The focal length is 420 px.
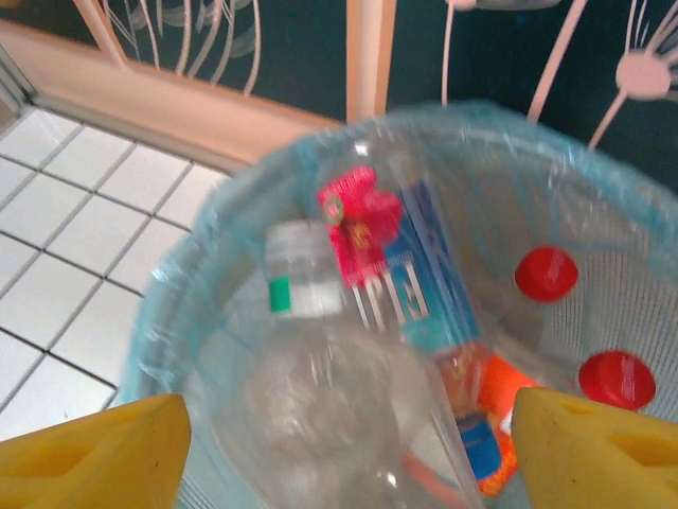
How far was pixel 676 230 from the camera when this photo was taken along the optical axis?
189 mm

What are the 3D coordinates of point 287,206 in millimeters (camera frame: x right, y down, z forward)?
(-28, -29, 230)

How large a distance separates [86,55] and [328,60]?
377 millimetres

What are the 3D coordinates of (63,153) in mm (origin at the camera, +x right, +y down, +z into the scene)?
(-405, -155, 608)

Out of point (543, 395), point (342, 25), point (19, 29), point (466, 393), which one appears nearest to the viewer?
point (543, 395)

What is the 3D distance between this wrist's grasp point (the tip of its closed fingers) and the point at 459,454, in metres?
0.112

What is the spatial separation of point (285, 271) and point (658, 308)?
0.185m

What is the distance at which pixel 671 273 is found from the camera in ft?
0.624

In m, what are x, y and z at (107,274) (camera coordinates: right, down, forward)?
(-0.284, 0.019, 0.511)

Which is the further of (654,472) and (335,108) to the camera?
(335,108)

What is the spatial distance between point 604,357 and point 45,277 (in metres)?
0.579

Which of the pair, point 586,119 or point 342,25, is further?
point 342,25

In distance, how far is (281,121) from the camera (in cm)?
51.0

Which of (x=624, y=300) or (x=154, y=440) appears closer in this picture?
(x=154, y=440)

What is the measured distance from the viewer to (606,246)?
0.700 ft

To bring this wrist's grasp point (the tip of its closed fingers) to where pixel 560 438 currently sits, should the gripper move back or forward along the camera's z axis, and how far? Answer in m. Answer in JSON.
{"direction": "back", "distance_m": 0.020}

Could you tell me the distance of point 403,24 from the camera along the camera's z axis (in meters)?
0.347

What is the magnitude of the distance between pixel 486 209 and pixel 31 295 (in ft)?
1.723

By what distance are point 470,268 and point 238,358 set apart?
0.543 ft

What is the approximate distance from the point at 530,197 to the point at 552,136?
1.34 inches

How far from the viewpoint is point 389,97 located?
414mm

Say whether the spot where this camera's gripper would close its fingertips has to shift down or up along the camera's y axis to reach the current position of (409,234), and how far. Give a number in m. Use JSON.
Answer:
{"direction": "up", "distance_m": 0.045}

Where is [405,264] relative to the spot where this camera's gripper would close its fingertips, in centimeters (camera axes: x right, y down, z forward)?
(2.7, -3.2, 9.3)

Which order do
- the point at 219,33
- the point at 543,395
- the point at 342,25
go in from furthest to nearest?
1. the point at 219,33
2. the point at 342,25
3. the point at 543,395

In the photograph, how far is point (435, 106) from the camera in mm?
401

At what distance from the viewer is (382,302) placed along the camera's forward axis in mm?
186

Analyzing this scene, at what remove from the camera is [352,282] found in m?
0.189
